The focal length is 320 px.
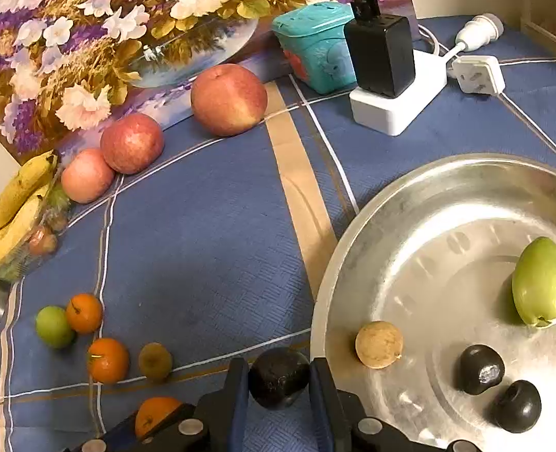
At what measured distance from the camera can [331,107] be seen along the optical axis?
298mm

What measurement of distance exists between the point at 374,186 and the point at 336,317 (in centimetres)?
11.0

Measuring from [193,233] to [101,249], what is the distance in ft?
0.41

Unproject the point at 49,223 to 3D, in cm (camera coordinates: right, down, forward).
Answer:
(-29.2, -1.8, 33.0)

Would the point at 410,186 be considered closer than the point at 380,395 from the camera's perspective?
No

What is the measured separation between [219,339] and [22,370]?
0.29m

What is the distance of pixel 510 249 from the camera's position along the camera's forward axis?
0.17m

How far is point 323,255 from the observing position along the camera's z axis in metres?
0.21

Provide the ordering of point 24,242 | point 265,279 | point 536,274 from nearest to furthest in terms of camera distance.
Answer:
point 536,274 → point 265,279 → point 24,242

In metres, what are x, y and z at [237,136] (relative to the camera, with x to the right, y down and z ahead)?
(-0.041, -0.095, 0.318)

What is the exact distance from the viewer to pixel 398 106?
23.8 centimetres

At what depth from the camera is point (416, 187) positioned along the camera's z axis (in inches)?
7.21

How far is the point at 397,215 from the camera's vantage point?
184 mm

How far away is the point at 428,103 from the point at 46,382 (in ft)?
1.56

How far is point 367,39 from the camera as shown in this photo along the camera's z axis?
20.3 centimetres

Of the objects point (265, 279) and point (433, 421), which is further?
point (265, 279)

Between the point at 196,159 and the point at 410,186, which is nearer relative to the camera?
the point at 410,186

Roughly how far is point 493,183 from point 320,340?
15.7 cm

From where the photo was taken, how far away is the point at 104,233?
12.33 inches

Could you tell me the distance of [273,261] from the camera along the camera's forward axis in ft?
0.71

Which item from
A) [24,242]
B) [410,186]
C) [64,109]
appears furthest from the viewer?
[64,109]

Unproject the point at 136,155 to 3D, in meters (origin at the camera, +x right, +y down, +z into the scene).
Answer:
(-0.160, -0.087, 0.331)

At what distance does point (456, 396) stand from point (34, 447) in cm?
38.8
